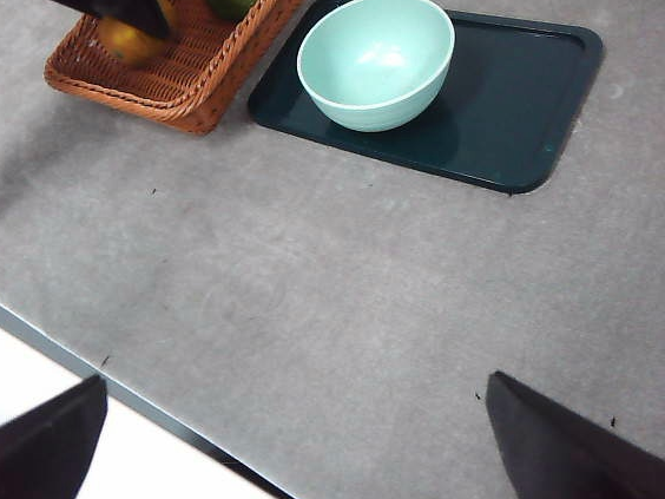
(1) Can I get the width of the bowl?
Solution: 4.7 in
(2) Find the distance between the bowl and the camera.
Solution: 18.1 in
